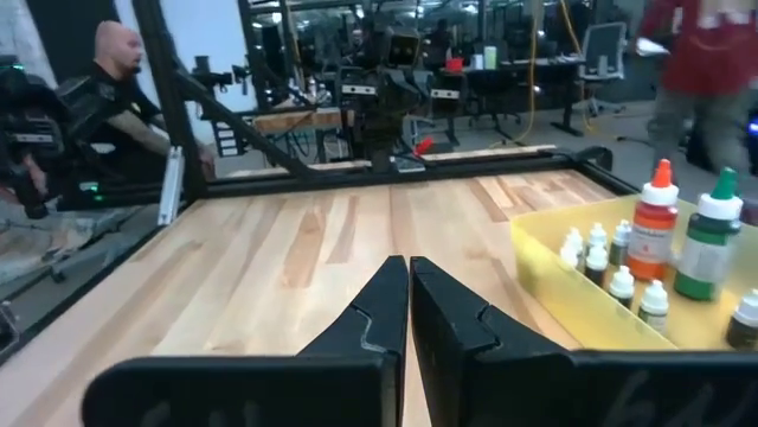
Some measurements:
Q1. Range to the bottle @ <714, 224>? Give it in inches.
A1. 12.8

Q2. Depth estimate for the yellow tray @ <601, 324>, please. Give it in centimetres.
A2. 28.3

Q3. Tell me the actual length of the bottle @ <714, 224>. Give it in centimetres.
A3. 12.0

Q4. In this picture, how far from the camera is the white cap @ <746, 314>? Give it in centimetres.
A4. 28.7

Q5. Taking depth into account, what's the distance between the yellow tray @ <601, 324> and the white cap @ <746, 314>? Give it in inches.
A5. 4.4

